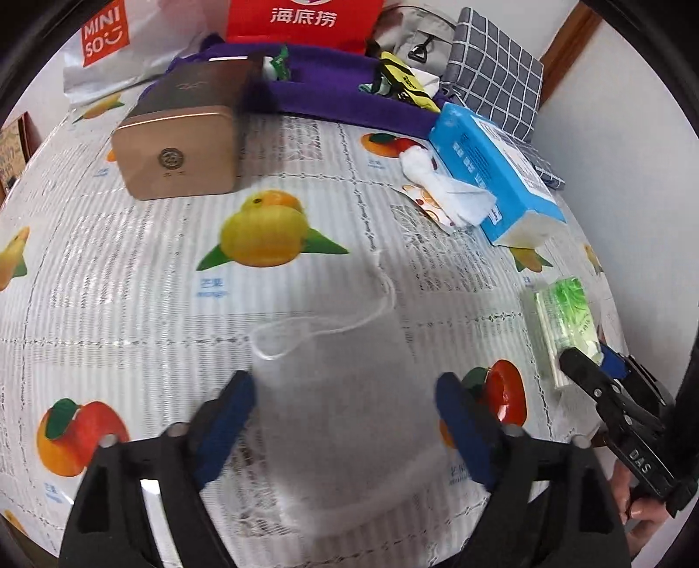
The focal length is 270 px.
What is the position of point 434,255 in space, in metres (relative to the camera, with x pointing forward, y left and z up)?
(0.179, -0.062, 0.034)

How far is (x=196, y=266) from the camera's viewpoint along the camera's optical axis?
130 millimetres

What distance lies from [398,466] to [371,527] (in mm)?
37

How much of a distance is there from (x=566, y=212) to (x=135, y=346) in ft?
1.945

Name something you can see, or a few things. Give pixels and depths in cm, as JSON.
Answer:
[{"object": "translucent white pouch", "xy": [345, 437], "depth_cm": 11.7}, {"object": "fruit-print tablecloth", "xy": [131, 271], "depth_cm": 11.6}]

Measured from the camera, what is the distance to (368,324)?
14.5 cm

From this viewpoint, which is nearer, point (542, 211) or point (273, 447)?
point (273, 447)

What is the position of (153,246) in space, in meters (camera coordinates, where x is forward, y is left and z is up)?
(0.127, 0.113, 0.034)

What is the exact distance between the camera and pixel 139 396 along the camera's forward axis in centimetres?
9.5

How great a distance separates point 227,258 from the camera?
137mm

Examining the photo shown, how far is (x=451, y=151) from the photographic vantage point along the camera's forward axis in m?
0.228

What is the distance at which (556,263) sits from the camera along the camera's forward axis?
0.243 meters

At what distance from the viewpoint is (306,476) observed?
0.105 meters

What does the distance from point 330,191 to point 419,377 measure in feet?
0.448

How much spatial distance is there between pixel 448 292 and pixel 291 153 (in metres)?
0.159

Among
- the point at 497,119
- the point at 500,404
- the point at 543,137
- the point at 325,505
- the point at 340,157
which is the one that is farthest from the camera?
the point at 543,137

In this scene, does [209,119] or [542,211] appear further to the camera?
[542,211]

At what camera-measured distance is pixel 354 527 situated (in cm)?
9.8
